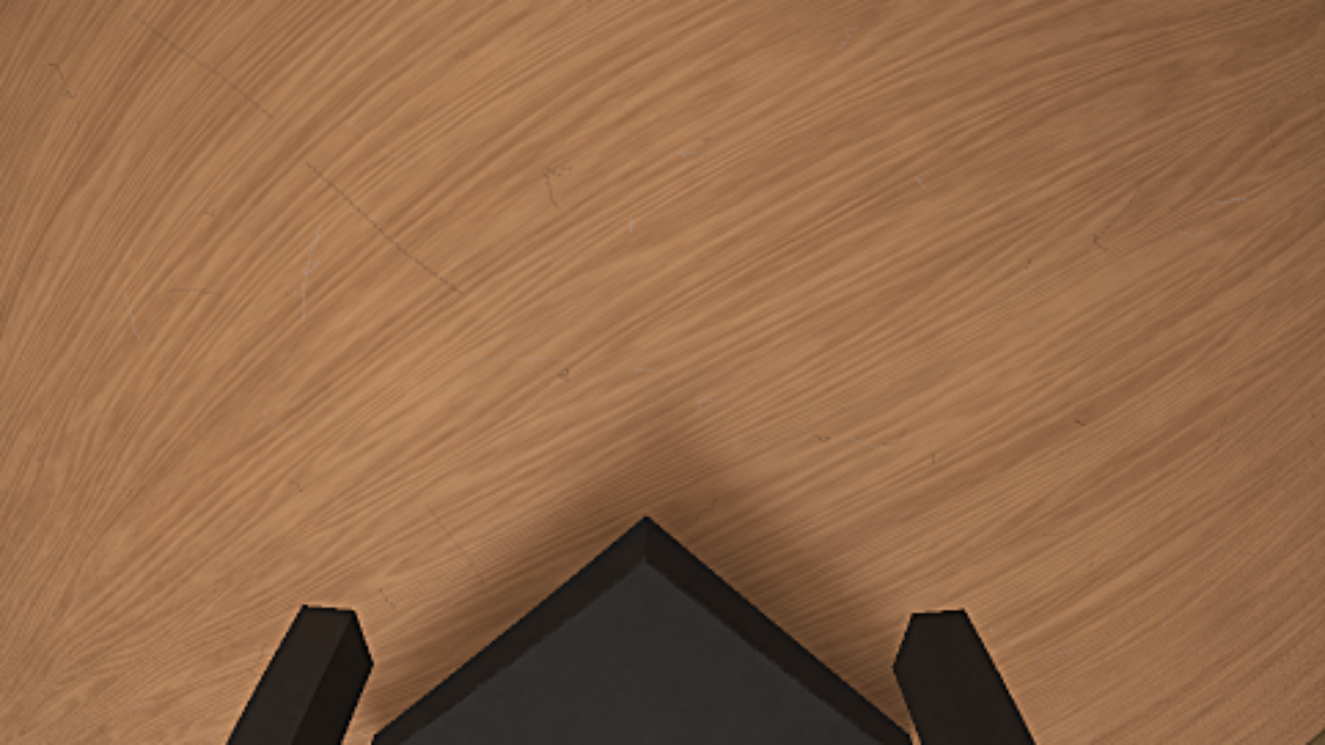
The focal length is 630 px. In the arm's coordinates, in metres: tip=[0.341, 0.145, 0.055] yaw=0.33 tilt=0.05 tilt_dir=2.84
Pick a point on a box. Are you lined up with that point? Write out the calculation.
Box: at (641, 729)
Spot straight below the gripper: (647, 400)
Gap right in the image ~ 0.000 m
Gap up in the image ~ -0.116 m
Image right, in the arm's axes = (cos(yaw), sin(yaw)) = (cos(0.33), sin(0.33)) = (0.946, 0.324)
Image up, in the arm's axes = (-sin(yaw), cos(yaw)) = (-0.324, 0.946)
Move = gap right * image right + gap up * image up = 0.000 * (0.946, 0.324) + (-0.116) * (-0.324, 0.946) = (0.038, -0.110) m
New position = tip + move = (0.341, 0.145) + (0.038, -0.110) = (0.379, 0.035) m
Length of the move = sqrt(0.038**2 + (-0.110)**2) = 0.116 m
Lined up (within 0.02 m)? 0.116 >= 0.02, so no
